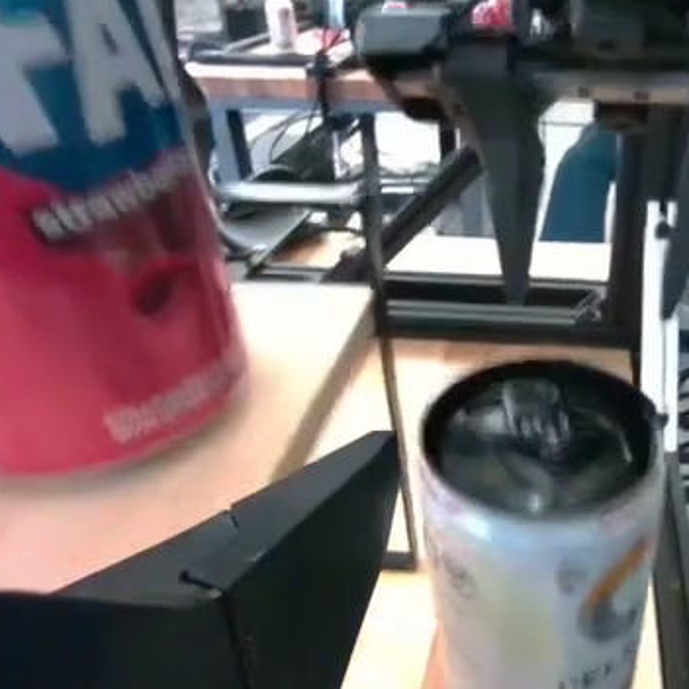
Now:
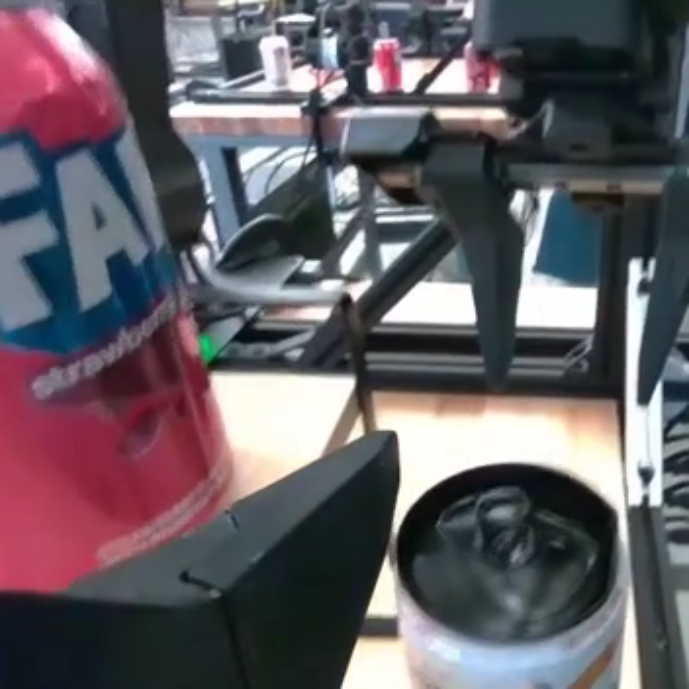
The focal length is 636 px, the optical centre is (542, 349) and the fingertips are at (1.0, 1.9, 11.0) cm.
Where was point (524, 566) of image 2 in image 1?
[556, 451]
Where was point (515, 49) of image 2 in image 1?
out of view
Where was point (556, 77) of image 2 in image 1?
out of view
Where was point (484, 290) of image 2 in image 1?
[505, 198]
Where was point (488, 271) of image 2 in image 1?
[509, 180]
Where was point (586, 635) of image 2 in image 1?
[619, 523]
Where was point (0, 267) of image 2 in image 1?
[1, 74]
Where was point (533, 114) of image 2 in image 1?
[559, 10]
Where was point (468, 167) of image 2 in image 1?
[491, 68]
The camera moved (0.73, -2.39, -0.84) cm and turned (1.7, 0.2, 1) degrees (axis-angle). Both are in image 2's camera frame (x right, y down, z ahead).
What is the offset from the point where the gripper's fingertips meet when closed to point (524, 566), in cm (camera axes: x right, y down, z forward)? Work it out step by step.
Match in image 1: (556, 451)
Lens distortion: small
Without the rotation = (556, 451) rotated by (-1.7, -0.2, -1) degrees = (556, 470)
Disparity in y = 470 − 566 = -96 px
Pixels from centre = 470 − 349 = 121 px
Depth = (focal length × move down − pixels from centre × move ahead) / disparity = (636 × (-2.39) − 121 × (-0.84)) / (-96) = (-1520.04 − (-101.64)) / (-96) = -1418.4 / (-96) = 14.8 cm
Right of the camera = (x − centre x) × depth / focal length = (524 − 542) × 14.8 / 636 = -0.4 cm
Down from the camera = (y − centre y) × depth / focal length = (566 − 349) × 14.8 / 636 = 5.0 cm
From the fingertips = (right, down, depth) − fingertips = (-0.4, 5.0, 14.8) − (1.0, 1.9, 11.0) = (-1.4, 3.1, 3.8) cm
Would closing now pinch that exact spot? no
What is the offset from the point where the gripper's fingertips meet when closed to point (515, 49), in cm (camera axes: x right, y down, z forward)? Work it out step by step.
Match in image 1: out of view, so can't triangulate
Estimated depth ≈ 18.2 cm
Right of the camera = (x − centre x) × depth / focal length = (515 − 542) × 18.2 / 636 = -0.8 cm
Down from the camera = (y − centre y) × depth / focal length = (49 − 349) × 18.2 / 636 = -8.6 cm
From the fingertips = (right, down, depth) − fingertips = (-0.8, -8.6, 18.2) − (1.0, 1.9, 11.0) = (-1.8, -10.5, 7.2) cm
Would closing now pinch that exact spot? no
